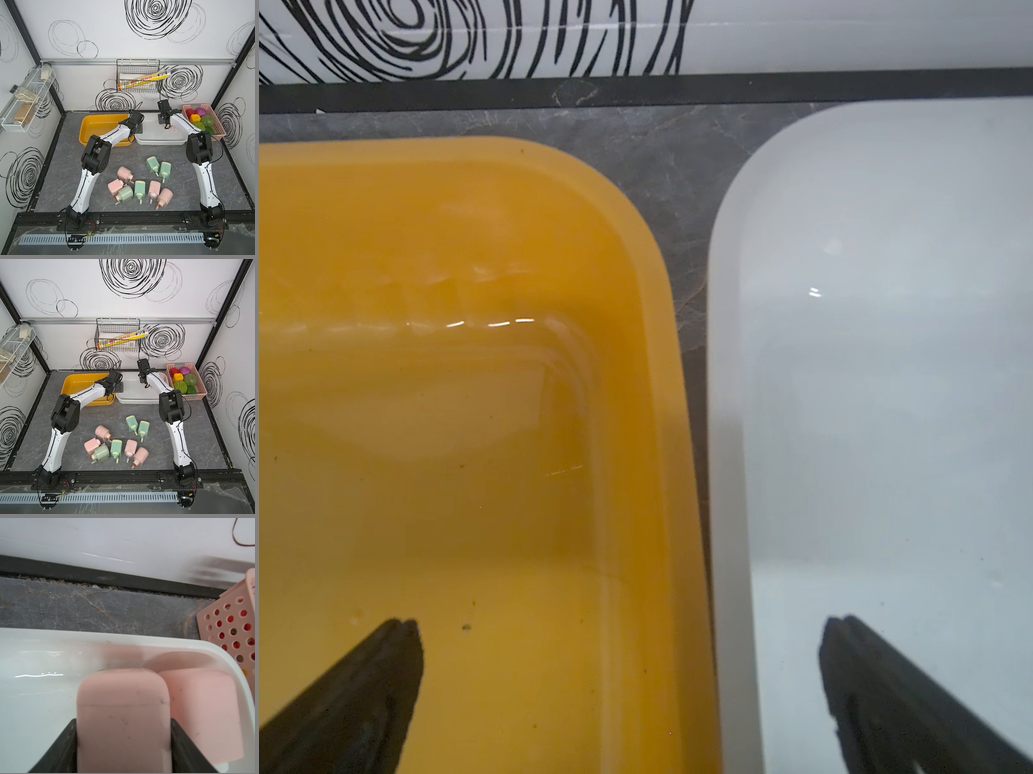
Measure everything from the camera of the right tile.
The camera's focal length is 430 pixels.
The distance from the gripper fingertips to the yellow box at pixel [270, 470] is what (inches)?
roughly 6.0in

